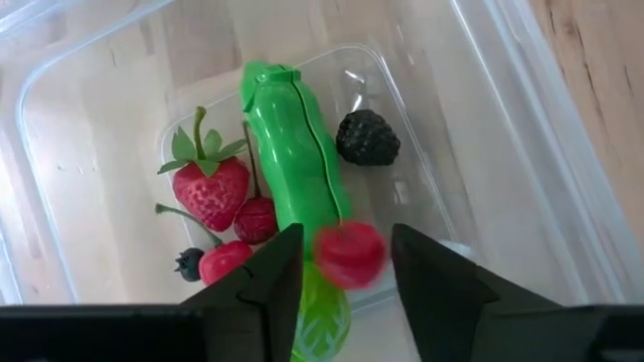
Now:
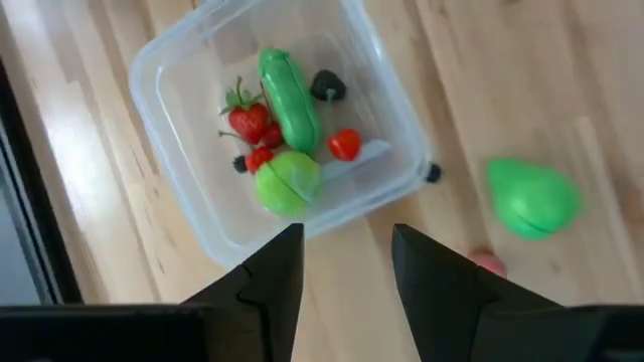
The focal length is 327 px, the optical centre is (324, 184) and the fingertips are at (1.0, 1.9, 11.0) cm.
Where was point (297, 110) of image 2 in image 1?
[308, 176]
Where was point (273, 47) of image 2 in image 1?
[267, 62]
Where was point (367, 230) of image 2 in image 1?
out of view
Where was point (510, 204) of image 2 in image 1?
out of view
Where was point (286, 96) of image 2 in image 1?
[288, 149]
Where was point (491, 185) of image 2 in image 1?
out of view
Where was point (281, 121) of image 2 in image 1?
[274, 194]
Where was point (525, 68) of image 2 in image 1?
out of view
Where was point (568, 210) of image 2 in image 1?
out of view
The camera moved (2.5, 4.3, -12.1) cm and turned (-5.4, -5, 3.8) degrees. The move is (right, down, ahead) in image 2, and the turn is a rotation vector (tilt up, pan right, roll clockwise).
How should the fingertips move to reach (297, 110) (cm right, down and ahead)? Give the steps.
Match in image 1: (308, 176)
Lens distortion: small
With the camera's turn undone = (308, 176) rotated by (5.4, 5, -3.8) degrees = (335, 145)
Parallax in x = 335 − 297 = 38 px
Pixels from centre = 335 − 324 = 11 px
Depth = (focal length × move right − pixels from centre × move ahead) ÷ parallax = (327 × 2.5 − 11 × (-12.1)) ÷ 38 = (817.5 − (-133.1)) ÷ 38 = 950.6 ÷ 38 = 25.0 cm
Right of the camera = (x − centre x) × depth ÷ focal length = (297 − 324) × 25.0 ÷ 327 = -2.1 cm
Down from the camera = (y − centre y) × depth ÷ focal length = (110 − 184) × 25.0 ÷ 327 = -5.7 cm
Offset = (right, down, depth) − fingertips = (-2.1, -5.7, 25.0) − (1.0, 1.9, 11.0) = (-3.1, -7.6, 14.0) cm
Between the fingers? no
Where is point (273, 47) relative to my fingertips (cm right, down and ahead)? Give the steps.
Match in image 1: (267, 62)
Lens distortion: small
With the camera's turn undone = (267, 62) rotated by (5.4, 5, -3.8) degrees = (285, 31)
Parallax in y = 31 − 47 = -16 px
Pixels from centre = 31 − 184 = -153 px
Depth = (focal length × move down − pixels from centre × move ahead) ÷ parallax = (327 × 4.3 − (-153) × (-12.1)) ÷ (-16) = (1406.1 − 1851.3) ÷ (-16) = -445.2 ÷ (-16) = 27.8 cm
Right of the camera = (x − centre x) × depth ÷ focal length = (273 − 324) × 27.8 ÷ 327 = -4.3 cm
Down from the camera = (y − centre y) × depth ÷ focal length = (47 − 184) × 27.8 ÷ 327 = -11.6 cm
Offset = (right, down, depth) − fingertips = (-4.3, -11.6, 27.8) − (1.0, 1.9, 11.0) = (-5.3, -13.5, 16.8) cm
Between the fingers? no
